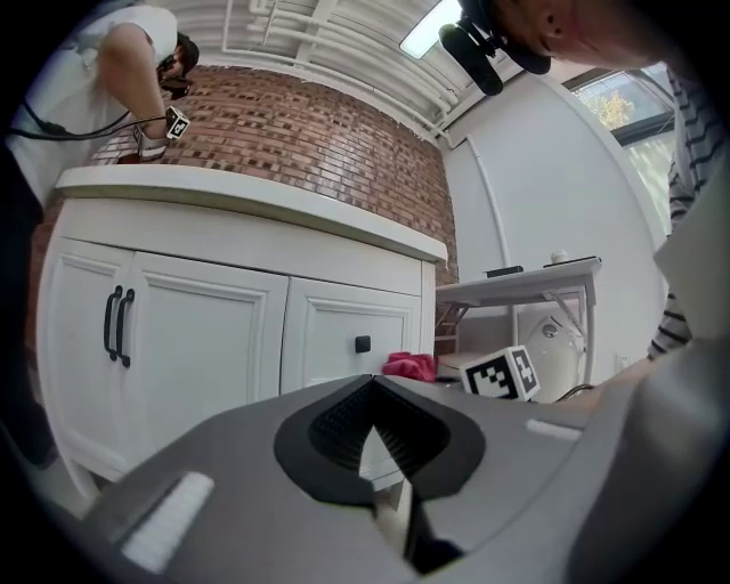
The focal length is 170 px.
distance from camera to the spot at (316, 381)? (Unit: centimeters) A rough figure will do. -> 27 cm
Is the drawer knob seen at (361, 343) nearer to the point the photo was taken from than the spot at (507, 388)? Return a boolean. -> False
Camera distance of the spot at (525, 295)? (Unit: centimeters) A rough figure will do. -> 61 cm
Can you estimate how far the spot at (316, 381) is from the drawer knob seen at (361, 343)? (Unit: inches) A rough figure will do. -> 4 in
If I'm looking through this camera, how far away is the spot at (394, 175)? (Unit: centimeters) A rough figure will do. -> 112 cm
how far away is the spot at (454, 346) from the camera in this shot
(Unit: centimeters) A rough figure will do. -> 109 cm
